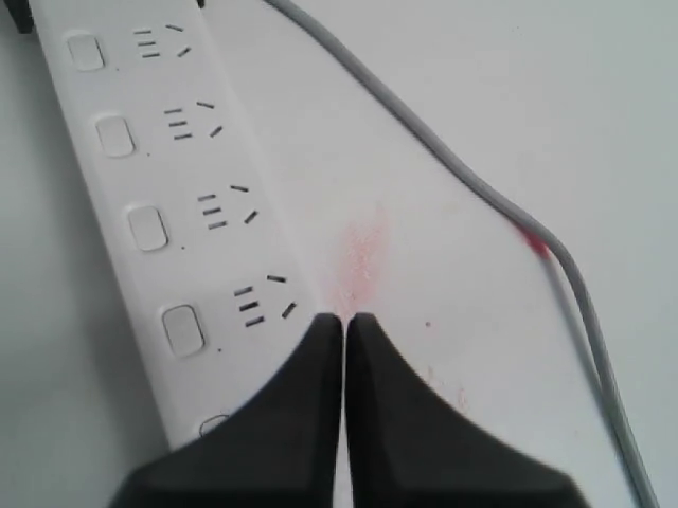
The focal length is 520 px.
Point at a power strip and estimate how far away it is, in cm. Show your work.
Location: (219, 302)
Opposite edges: (99, 225), (259, 173)
Span in the image = sqrt((259 - 99)^2 + (225 - 173)^2) = 168 px
True span ≈ 6.6 cm
Depth = focal length * true span / span in the image = 520 * 6.6 / 168 = 20.4 cm
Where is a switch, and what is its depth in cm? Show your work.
Location: (180, 322)
Opposite edges: (175, 308), (191, 353)
Span in the image = sqrt((191 - 175)^2 + (353 - 308)^2) = 48 px
True span ≈ 1.8 cm
Depth = focal length * true span / span in the image = 520 * 1.8 / 48 = 19.5 cm
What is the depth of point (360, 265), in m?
0.257
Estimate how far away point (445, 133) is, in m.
0.303
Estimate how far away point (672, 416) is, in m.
0.279
